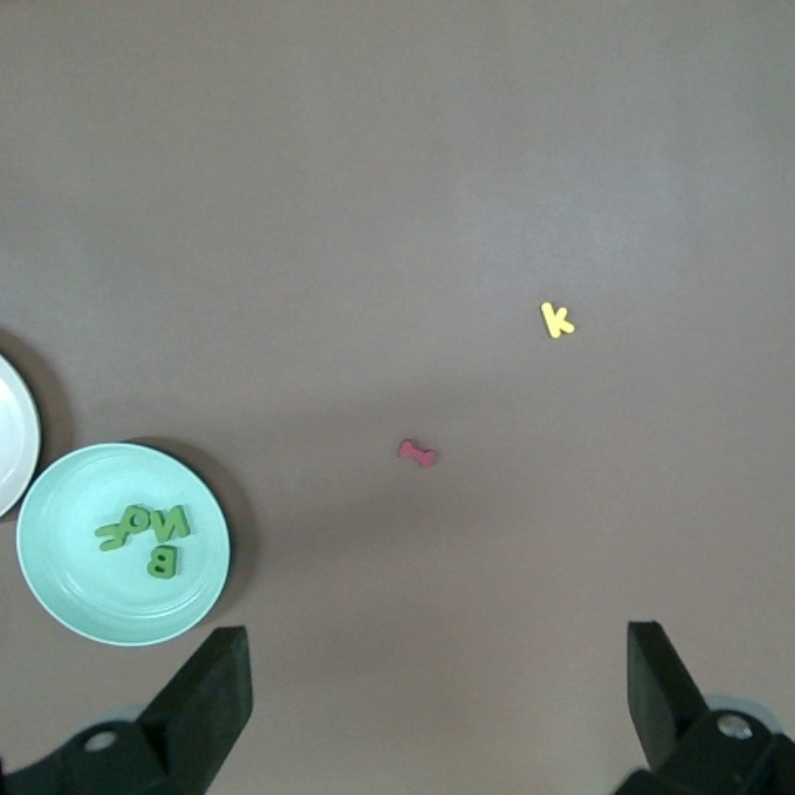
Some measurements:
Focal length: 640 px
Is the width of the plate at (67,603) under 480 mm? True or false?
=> true
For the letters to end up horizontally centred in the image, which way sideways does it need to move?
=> right
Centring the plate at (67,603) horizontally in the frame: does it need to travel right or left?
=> right
